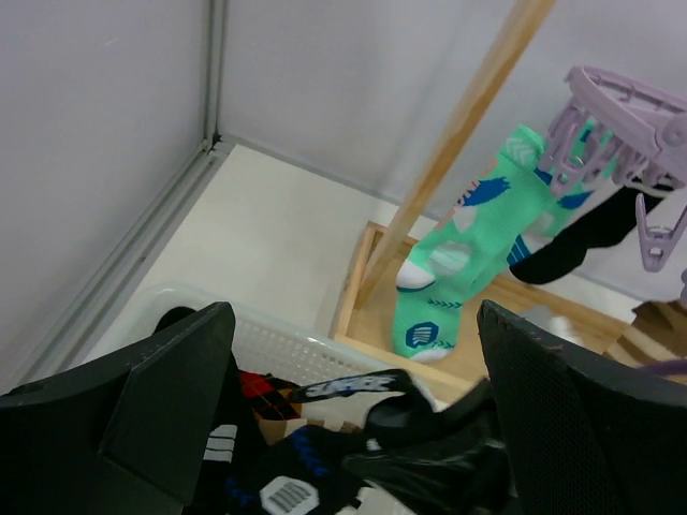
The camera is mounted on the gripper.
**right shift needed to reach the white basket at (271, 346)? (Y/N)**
N.

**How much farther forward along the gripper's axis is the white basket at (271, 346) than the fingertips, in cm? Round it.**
Looks like 15 centimetres.

